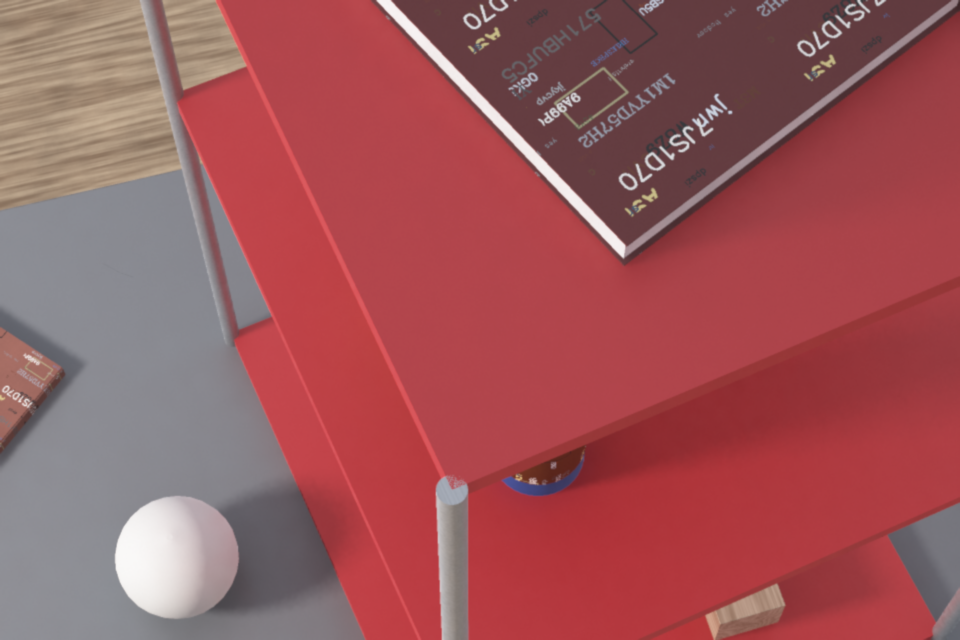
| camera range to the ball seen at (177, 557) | 1.238 m |
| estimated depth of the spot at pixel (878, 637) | 1.281 m |
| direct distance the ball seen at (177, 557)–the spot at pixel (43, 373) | 0.181 m |
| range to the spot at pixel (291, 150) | 0.752 m |
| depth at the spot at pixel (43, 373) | 1.350 m |
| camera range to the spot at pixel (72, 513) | 1.322 m |
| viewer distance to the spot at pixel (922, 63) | 0.768 m |
